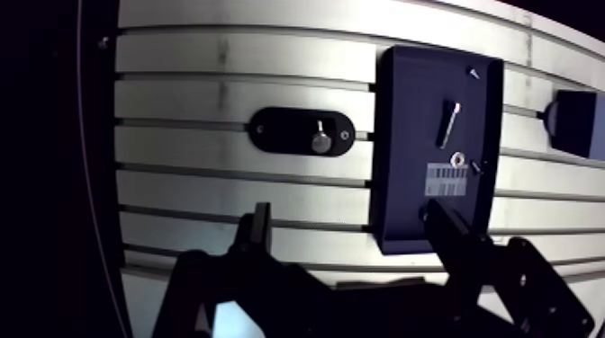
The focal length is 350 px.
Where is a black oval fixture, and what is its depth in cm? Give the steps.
Position in the image: (302, 131)
Endpoints: (245, 128), (355, 135)
Apparent span = √((355 − 245)² + (135 − 128)²) = 110 px
Actual span ≈ 10.8 cm
Depth = focal length × actual span ÷ apparent span = 350 × 10.8 ÷ 110 = 34.4 cm
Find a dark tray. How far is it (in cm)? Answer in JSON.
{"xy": [406, 135], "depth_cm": 33.5}
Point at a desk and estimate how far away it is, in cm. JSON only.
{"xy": [198, 100], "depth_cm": 33.6}
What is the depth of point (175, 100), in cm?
33.6
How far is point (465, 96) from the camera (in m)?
0.325
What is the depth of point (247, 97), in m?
0.335
